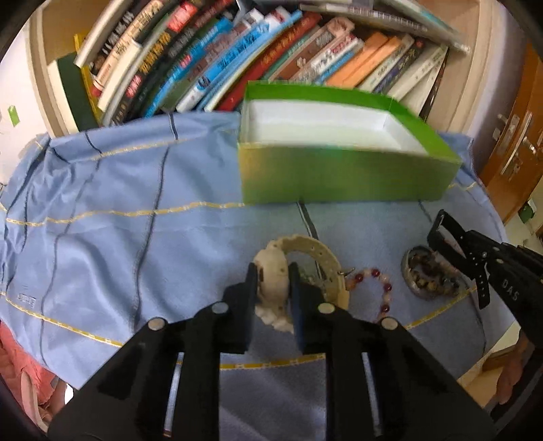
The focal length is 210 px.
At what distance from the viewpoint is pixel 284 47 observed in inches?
9.56

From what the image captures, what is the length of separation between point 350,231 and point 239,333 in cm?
16.4

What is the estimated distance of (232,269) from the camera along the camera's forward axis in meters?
0.17

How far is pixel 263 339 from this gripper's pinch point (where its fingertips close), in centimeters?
5.9

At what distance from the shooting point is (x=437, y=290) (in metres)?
0.15

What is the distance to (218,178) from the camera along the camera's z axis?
0.24 m

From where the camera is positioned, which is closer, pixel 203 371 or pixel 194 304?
pixel 203 371

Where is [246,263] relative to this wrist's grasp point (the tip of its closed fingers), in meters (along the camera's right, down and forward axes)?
(-0.021, 0.006, 0.046)

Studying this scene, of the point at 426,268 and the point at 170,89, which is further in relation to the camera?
the point at 170,89

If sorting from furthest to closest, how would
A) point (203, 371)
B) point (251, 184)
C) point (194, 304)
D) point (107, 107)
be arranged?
point (107, 107) → point (251, 184) → point (194, 304) → point (203, 371)

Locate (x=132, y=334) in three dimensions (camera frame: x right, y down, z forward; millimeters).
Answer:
(-112, 96, 120)

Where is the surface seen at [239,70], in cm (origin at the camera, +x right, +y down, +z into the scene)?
(-5.1, -22.6, 26.4)

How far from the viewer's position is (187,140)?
0.968 ft

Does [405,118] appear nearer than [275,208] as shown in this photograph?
No

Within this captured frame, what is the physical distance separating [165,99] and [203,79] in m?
0.07

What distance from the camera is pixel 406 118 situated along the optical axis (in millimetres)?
279

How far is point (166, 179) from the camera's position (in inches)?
9.49

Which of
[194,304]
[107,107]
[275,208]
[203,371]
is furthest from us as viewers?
[107,107]

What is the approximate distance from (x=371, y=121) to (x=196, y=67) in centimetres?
32.9

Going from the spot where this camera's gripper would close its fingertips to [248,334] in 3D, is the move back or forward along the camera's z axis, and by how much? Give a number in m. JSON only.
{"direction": "back", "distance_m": 0.063}

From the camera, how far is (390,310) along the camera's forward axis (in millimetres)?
149

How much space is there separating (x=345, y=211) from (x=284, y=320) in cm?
14.7

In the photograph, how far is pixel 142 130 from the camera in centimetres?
27.9

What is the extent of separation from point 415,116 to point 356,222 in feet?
0.76

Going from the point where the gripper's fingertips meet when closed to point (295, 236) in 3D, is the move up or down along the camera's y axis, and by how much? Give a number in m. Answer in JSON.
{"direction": "up", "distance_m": 0.021}

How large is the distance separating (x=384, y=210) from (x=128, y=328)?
0.934 feet

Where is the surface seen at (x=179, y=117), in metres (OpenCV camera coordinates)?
(-0.151, -0.161, 0.291)
